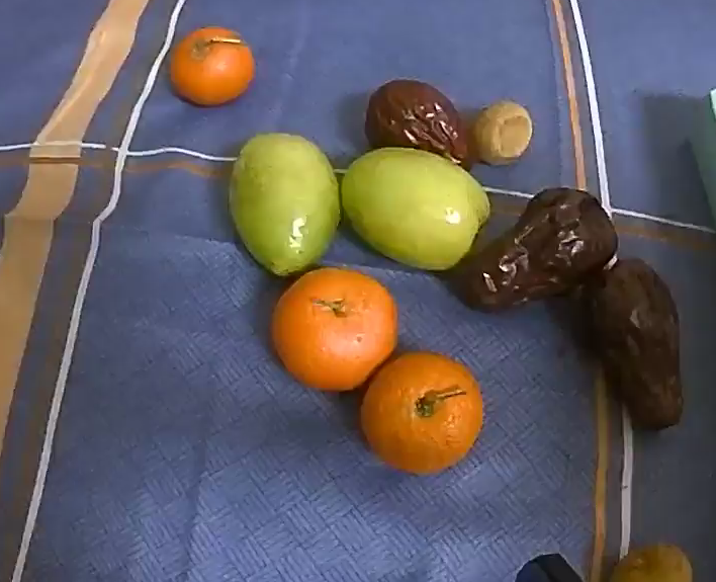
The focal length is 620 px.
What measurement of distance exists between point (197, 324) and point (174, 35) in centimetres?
16.1

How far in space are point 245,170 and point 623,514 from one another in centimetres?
16.9

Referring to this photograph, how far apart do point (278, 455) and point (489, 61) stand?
19.4cm

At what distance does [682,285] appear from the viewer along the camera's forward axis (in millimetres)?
215

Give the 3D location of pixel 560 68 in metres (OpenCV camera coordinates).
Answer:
(0.095, -0.103, 0.263)

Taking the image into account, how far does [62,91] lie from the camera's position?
0.270m

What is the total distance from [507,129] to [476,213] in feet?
0.163

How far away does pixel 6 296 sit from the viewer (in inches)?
8.65

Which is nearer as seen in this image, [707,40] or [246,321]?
[246,321]

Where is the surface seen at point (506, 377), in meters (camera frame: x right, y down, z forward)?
(0.050, 0.027, 0.201)

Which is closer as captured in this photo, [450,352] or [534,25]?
[450,352]

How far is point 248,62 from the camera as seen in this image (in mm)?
249

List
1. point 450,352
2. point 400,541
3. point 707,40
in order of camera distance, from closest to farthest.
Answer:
point 400,541 → point 450,352 → point 707,40

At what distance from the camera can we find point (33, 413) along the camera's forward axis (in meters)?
0.198

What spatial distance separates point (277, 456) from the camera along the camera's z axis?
0.624 ft

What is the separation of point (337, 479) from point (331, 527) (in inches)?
0.61

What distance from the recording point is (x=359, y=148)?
24.4 centimetres

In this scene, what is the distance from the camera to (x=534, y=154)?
9.52 inches

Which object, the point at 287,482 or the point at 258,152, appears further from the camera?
the point at 258,152

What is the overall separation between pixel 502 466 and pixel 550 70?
0.582 feet

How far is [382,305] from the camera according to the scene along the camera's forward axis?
18.8 cm

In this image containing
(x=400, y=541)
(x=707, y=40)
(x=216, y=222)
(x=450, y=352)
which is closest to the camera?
(x=400, y=541)

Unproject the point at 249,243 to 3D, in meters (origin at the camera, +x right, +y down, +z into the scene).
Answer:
(-0.036, -0.016, 0.205)
